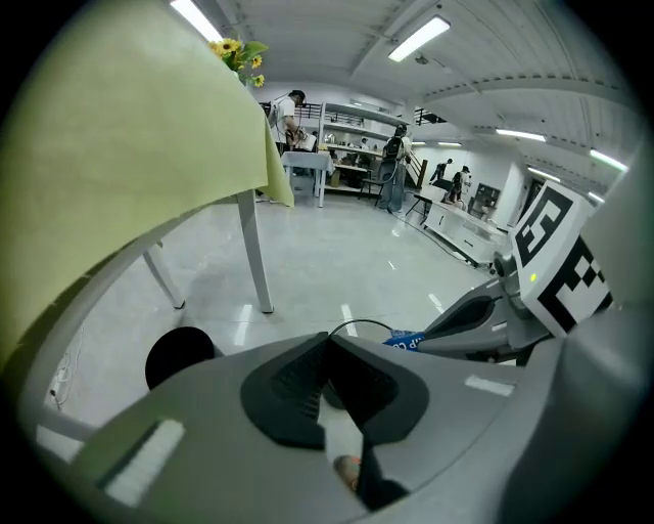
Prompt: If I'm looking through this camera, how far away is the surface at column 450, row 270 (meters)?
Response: 1.159 m

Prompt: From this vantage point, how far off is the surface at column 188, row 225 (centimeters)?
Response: 143.1 cm

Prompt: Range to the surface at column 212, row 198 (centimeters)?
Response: 14.2 cm

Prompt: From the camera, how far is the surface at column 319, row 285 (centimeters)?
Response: 89.3 cm

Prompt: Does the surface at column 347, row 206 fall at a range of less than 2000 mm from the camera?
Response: no

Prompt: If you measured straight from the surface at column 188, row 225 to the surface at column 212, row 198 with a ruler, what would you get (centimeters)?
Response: 197.2 cm

